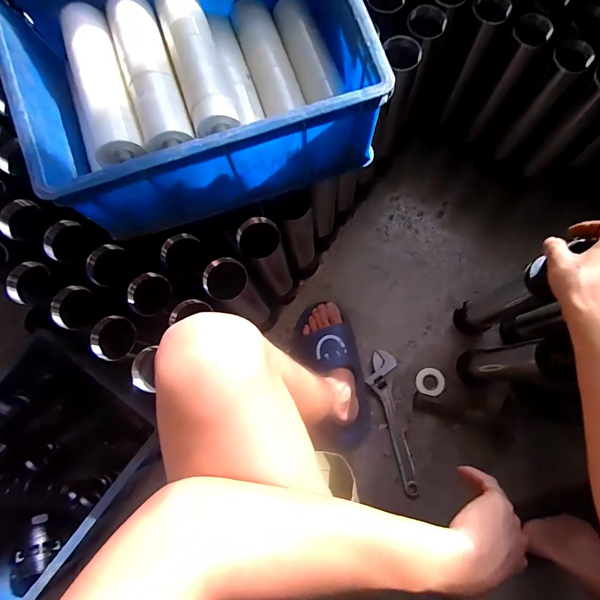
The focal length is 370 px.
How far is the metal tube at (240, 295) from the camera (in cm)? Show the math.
Edges: (211, 261), (265, 332)
True size across the view ≈ 15.8 cm
Size in pixels = √((265 − 211)² + (332 − 261)²) = 89 px
Distance from the camera = focal length × true size / size in pixels = 370 × 15.8 / 89 = 65.7 cm
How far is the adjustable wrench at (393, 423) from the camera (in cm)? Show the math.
Edges: (380, 349), (405, 494)
True size across the view ≈ 29.8 cm
Size in pixels = √((405 − 380)² + (494 − 349)²) = 147 px
Distance from the camera = focal length × true size / size in pixels = 370 × 29.8 / 147 = 75.0 cm
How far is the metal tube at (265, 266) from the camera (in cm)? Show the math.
Edges: (246, 220), (294, 299)
True size across the view ≈ 16.6 cm
Size in pixels = √((294 − 246)² + (299 − 220)²) = 92 px
Distance from the camera = focal length × true size / size in pixels = 370 × 16.6 / 92 = 66.8 cm
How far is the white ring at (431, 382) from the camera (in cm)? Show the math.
Edges: (414, 382), (445, 382)
True size across the view ≈ 6.5 cm
Size in pixels = 445 − 414 = 31 px
Distance from the camera = focal length × true size / size in pixels = 370 × 6.5 / 31 = 77.6 cm
